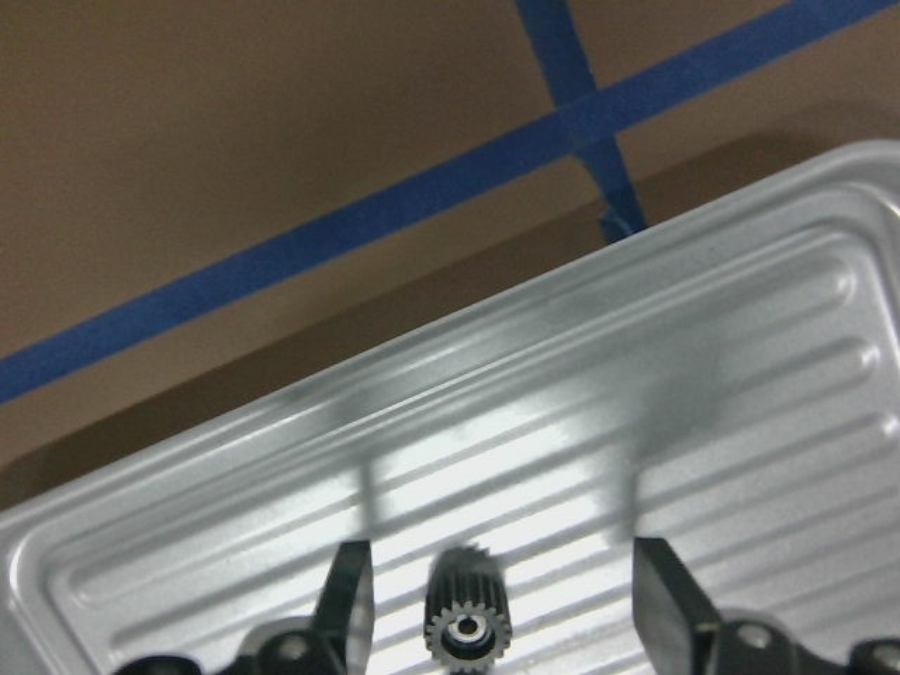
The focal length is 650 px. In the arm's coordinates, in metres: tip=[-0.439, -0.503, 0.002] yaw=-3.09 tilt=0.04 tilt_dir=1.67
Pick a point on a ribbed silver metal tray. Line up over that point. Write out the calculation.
Ribbed silver metal tray: pixel (733, 393)
Where the gripper would land: (499, 560)
Offset right in the image ~ 0.056 m
Offset up in the image ~ 0.042 m
Image right, in the arm's axes = (cos(yaw), sin(yaw)) = (cos(-3.09), sin(-3.09)) = (-0.999, -0.052)
Image up, in the arm's axes = (-sin(yaw), cos(yaw)) = (0.052, -0.999)
Move = offset right * image right + offset up * image up = 0.056 * (-0.999, -0.052) + 0.042 * (0.052, -0.999) = (-0.054, -0.045) m
New position = tip + move = (-0.439, -0.503) + (-0.054, -0.045) = (-0.493, -0.548) m
Length of the move = sqrt((-0.054)**2 + (-0.045)**2) = 0.070 m
Lined up already (within 0.02 m)? 0.070 >= 0.02, so no
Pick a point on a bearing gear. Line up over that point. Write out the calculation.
Bearing gear: pixel (467, 619)
Where the gripper would land: (499, 560)
Offset right in the image ~ -0.009 m
Offset up in the image ~ -0.013 m
Image right, in the arm's axes = (cos(yaw), sin(yaw)) = (cos(-3.09), sin(-3.09)) = (-0.999, -0.052)
Image up, in the arm's axes = (-sin(yaw), cos(yaw)) = (0.052, -0.999)
Move = offset right * image right + offset up * image up = -0.009 * (-0.999, -0.052) + (-0.013) * (0.052, -0.999) = (0.008, 0.013) m
New position = tip + move = (-0.439, -0.503) + (0.008, 0.013) = (-0.431, -0.490) m
Length of the move = sqrt(0.008**2 + 0.013**2) = 0.015 m
Lined up already (within 0.02 m)? 0.015 < 0.02, so yes
